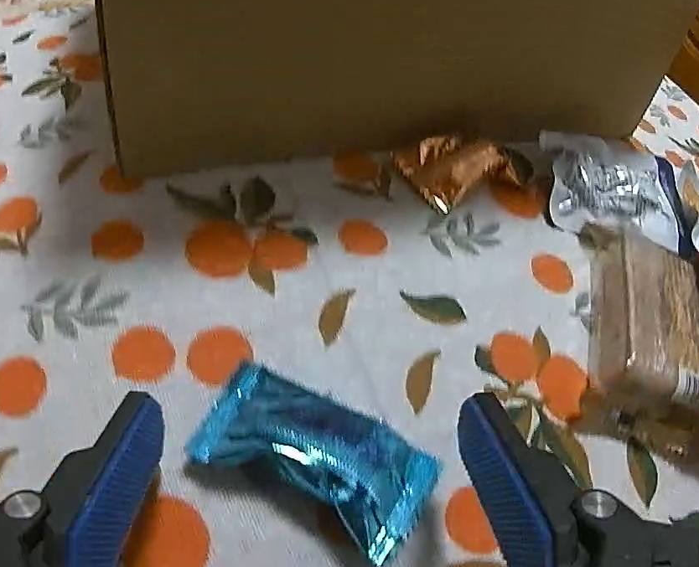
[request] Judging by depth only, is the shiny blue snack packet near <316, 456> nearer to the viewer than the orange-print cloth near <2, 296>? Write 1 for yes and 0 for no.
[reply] 1
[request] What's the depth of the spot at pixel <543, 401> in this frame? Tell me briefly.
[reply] About 16.4 cm.
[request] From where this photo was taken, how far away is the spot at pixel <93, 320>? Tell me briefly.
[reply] About 15.3 cm from the camera.
